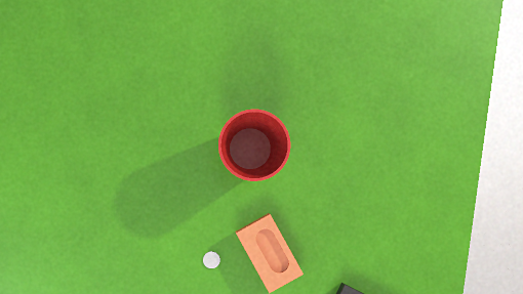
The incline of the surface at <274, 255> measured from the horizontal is 0°.
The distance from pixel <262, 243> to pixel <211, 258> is 0.063 m.
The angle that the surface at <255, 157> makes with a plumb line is 90°.
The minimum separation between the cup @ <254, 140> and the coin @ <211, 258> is 0.099 m.
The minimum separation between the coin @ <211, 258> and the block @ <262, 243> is 0.030 m.
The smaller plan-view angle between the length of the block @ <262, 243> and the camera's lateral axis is 61°.
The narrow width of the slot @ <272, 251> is 0.022 m.
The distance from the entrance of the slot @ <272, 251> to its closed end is 0.006 m.
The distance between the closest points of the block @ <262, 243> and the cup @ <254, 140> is 0.048 m.
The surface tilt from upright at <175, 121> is 90°.
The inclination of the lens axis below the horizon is 85°.
